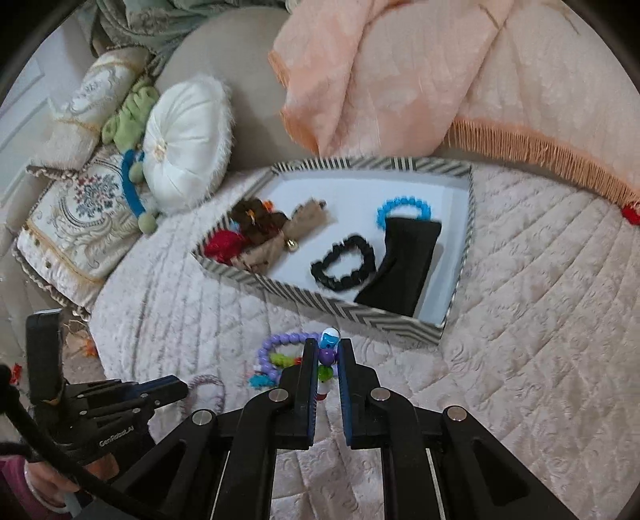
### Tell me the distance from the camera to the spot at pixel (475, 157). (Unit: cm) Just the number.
29.2

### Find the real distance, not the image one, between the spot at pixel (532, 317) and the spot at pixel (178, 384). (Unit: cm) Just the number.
32.4

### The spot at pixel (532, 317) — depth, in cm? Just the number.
15.3

